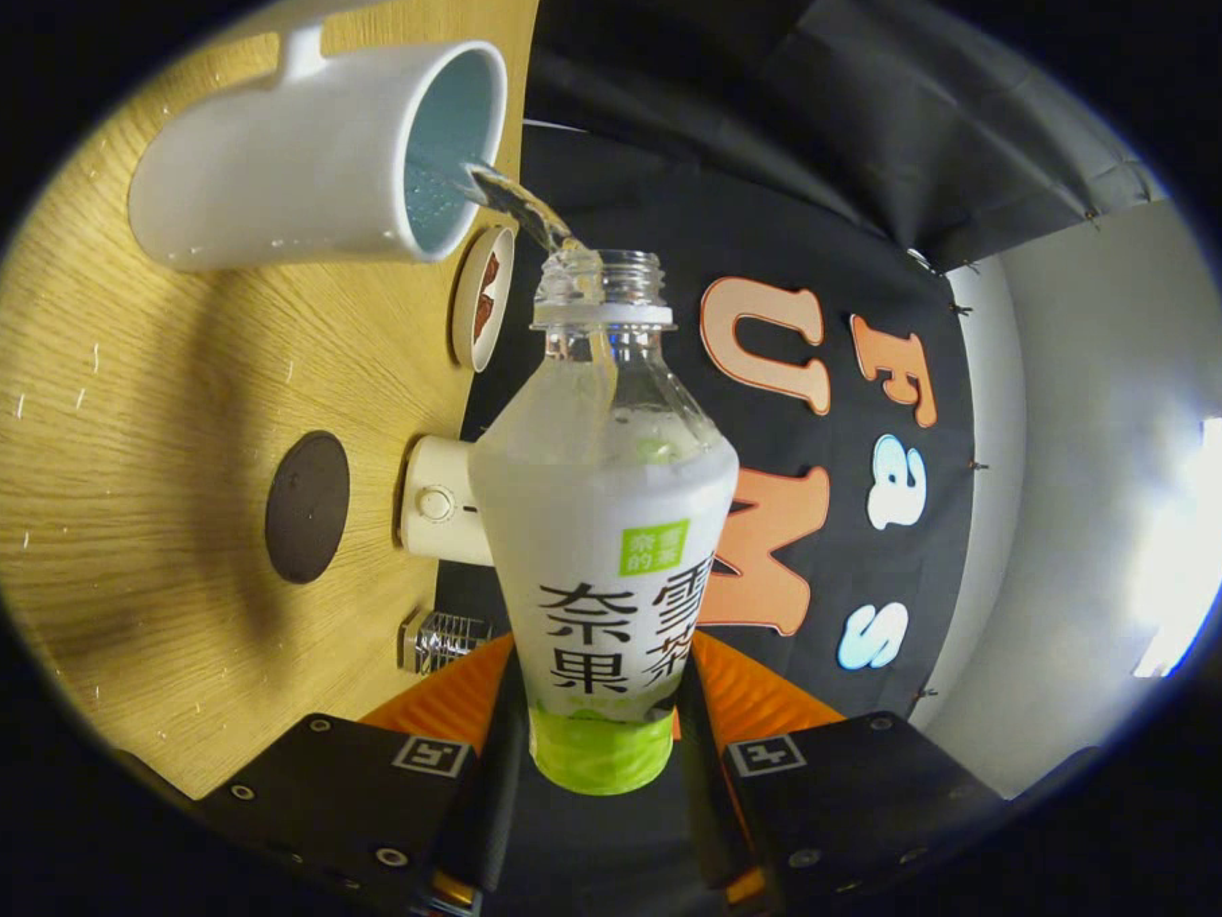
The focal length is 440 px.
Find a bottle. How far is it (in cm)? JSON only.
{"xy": [602, 463], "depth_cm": 7.5}
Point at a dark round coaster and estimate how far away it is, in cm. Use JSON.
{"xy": [308, 488], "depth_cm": 18.3}
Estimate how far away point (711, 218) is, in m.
0.840
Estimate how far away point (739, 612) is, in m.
0.714
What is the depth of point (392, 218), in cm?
6.3
